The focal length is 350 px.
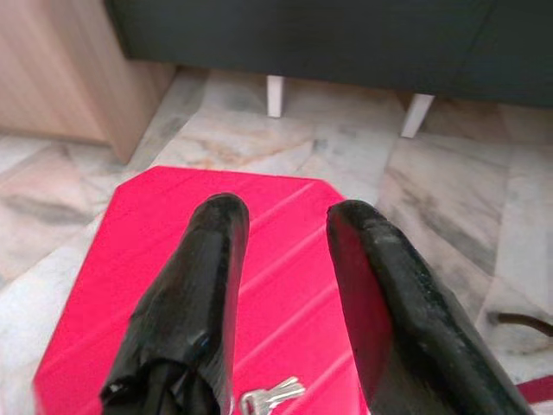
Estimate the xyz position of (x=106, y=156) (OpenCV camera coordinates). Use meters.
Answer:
(-0.477, -0.130, 1.003)

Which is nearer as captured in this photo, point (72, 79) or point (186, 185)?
point (186, 185)

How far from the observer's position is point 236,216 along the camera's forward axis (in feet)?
0.278

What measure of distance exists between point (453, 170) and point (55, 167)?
1.120 m

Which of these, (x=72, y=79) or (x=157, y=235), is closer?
(x=157, y=235)

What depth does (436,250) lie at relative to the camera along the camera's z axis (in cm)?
84.7

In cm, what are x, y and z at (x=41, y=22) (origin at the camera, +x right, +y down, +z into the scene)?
(-42.4, -33.0, 64.4)

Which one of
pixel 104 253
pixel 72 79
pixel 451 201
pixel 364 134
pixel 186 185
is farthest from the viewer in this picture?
pixel 364 134

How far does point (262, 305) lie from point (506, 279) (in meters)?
0.755

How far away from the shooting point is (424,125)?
1077 millimetres

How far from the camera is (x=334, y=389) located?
268 millimetres

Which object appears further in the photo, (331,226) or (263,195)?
(263,195)

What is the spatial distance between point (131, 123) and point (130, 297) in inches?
30.56

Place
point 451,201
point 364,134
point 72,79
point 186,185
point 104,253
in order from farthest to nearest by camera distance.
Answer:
point 364,134 → point 451,201 → point 72,79 → point 186,185 → point 104,253

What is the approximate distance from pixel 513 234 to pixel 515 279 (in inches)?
4.86

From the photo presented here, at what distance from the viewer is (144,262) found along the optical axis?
330 millimetres

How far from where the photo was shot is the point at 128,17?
2.629 ft

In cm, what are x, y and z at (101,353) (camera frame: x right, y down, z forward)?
(-14.0, 12.3, 28.5)

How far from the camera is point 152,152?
102.0cm

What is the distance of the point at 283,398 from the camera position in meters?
0.264

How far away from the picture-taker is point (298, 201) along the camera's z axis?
14.61 inches

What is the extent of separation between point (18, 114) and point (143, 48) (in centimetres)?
36.0
